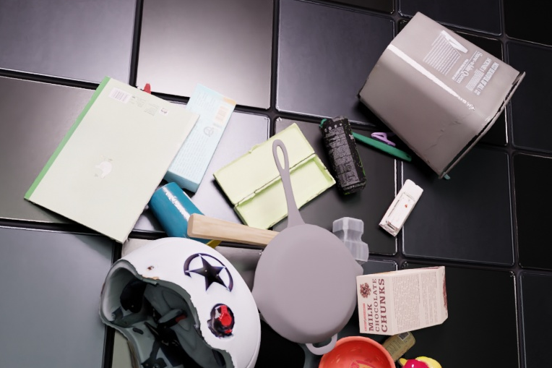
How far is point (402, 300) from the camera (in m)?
1.115
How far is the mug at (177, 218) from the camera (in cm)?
108.0
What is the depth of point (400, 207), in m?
1.206
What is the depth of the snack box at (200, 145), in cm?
112.7
